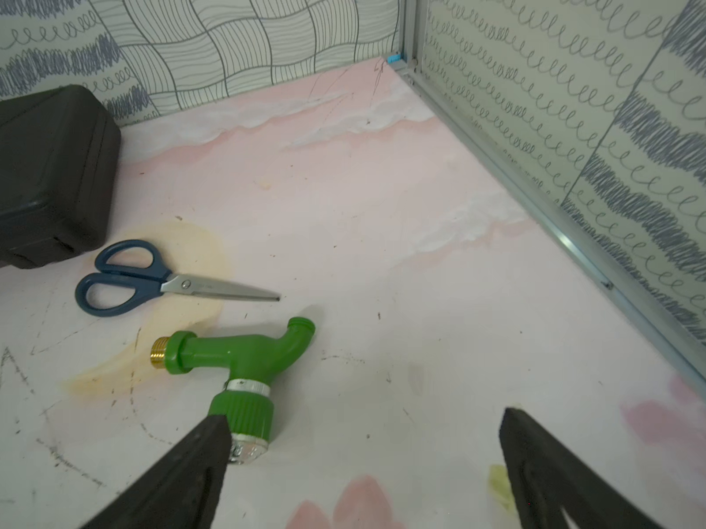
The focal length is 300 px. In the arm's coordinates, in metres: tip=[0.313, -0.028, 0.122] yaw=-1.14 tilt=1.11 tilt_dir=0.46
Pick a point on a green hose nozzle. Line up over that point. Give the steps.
Green hose nozzle: at (257, 357)
Where the gripper would land: (372, 461)
Error right in the image ≈ -0.074 m
Error up in the image ≈ 0.050 m
Image right, in the arm's axes = (cos(yaw), sin(yaw)) = (cos(-1.14), sin(-1.14)) = (0.418, -0.909)
Image up, in the arm's axes = (-sin(yaw), cos(yaw)) = (0.909, 0.418)
Move = error right · image right + error up · image up = -0.074 · (0.418, -0.909) + 0.050 · (0.909, 0.418) = (0.015, 0.088) m
Target = tip + move = (0.313, -0.028) + (0.015, 0.088) = (0.328, 0.060) m
Length of the move = √(0.015² + 0.088²) = 0.089 m
Already lined up (within 0.02 m)? 0.089 ≥ 0.02, so no
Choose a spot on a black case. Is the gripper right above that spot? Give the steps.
Black case: at (31, 149)
Where the gripper would land: (372, 461)
Error right in the image ≈ -0.298 m
Error up in the image ≈ 0.209 m
Image right, in the arm's axes = (cos(yaw), sin(yaw)) = (cos(-1.14), sin(-1.14)) = (0.418, -0.909)
Image up, in the arm's axes = (-sin(yaw), cos(yaw)) = (0.909, 0.418)
Move = error right · image right + error up · image up = -0.298 · (0.418, -0.909) + 0.209 · (0.909, 0.418) = (0.065, 0.358) m
Target = tip + move = (0.313, -0.028) + (0.065, 0.358) = (0.378, 0.330) m
Length of the move = √(0.065² + 0.358²) = 0.364 m
Lined up (within 0.02 m)? 0.364 ≥ 0.02, so no
